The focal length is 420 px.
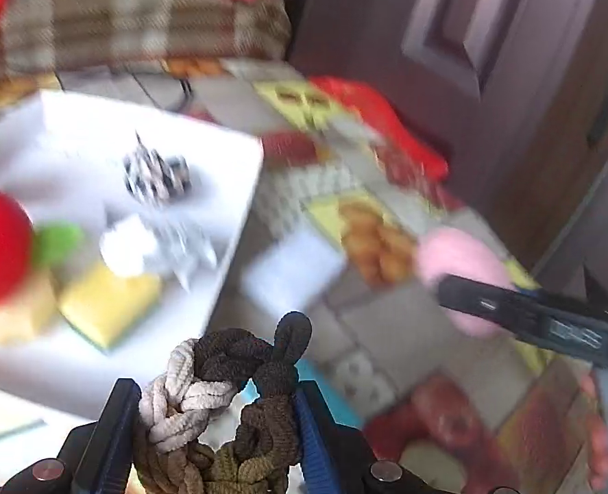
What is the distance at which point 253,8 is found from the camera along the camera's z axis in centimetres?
67.7

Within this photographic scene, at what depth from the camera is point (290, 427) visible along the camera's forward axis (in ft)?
0.339

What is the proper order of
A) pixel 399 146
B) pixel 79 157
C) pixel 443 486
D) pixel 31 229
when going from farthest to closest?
pixel 399 146
pixel 79 157
pixel 443 486
pixel 31 229

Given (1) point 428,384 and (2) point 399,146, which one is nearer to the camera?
(1) point 428,384

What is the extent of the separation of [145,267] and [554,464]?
37.1 cm

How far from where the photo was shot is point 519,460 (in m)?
0.284

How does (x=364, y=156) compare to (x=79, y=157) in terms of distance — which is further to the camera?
(x=364, y=156)

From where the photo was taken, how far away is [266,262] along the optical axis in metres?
0.320

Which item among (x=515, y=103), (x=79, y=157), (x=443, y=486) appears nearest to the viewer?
(x=443, y=486)

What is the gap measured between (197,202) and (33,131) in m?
0.204

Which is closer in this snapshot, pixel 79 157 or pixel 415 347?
pixel 415 347

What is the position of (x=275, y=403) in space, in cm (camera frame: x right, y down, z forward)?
(-0.7, 4.2, 10.8)

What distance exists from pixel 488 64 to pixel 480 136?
14.1cm

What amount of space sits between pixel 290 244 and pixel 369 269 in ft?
0.285

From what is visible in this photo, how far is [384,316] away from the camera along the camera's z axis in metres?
0.349

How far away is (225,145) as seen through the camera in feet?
1.309

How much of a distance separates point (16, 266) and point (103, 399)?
0.306ft

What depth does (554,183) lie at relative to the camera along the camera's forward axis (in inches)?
21.30

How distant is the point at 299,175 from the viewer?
46.2 cm

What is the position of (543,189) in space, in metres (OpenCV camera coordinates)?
(0.363, -0.093, 0.558)

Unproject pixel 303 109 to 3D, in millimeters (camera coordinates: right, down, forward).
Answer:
(5, -199, 592)

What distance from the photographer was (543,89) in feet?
1.992

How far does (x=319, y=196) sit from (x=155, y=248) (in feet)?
0.776
